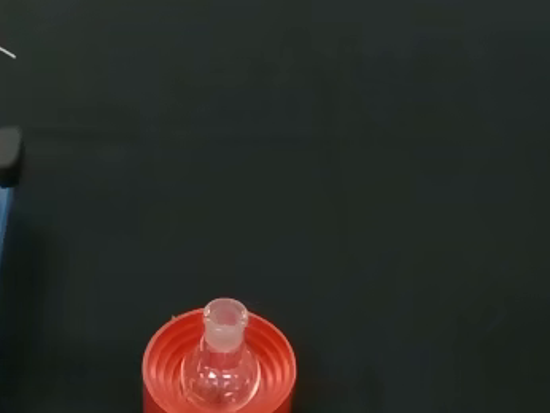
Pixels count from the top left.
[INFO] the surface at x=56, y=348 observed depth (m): 0.658
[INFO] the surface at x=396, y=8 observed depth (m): 1.029
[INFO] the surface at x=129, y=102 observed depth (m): 0.866
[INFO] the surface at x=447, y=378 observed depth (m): 0.669
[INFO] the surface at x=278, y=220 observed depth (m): 0.771
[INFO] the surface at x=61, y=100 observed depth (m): 0.857
